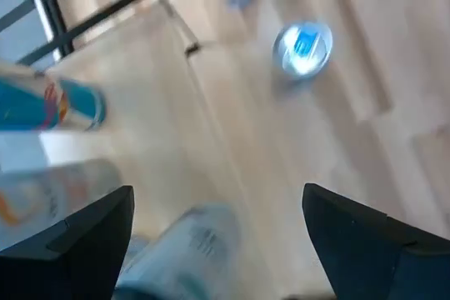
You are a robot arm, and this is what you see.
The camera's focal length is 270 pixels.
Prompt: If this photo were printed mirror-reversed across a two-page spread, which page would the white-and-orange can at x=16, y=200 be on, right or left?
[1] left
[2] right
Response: [2]

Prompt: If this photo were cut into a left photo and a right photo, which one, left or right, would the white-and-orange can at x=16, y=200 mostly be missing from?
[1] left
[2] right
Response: [2]

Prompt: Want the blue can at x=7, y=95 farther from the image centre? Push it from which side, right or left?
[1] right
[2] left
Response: [1]

